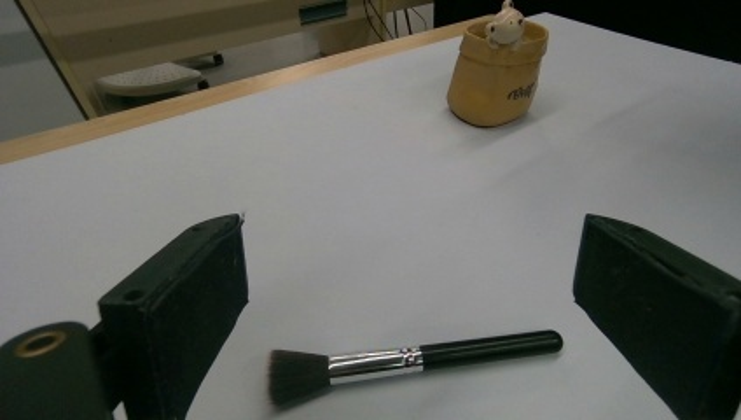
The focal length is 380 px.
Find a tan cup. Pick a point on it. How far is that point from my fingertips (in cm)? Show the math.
Where the fingertips would meet: at (403, 234), depth ≈ 11.4 cm
Tan cup: at (495, 74), depth ≈ 32.9 cm
Ahead = object depth - fingertip depth = 32.9 - 11.4 = 21.5 cm
Right of the fingertips ≈ 9.9 cm
Down from the fingertips ≈ -12.5 cm
Total distance = √(ahead² + right² + down²) = √(21.5² + 9.9² + (-12.5)²) = 26.8 cm
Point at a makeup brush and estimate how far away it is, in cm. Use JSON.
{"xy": [304, 373], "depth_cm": 17.9}
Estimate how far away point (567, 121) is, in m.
0.37
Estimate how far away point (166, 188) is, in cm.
30.3
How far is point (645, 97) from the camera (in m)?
0.41
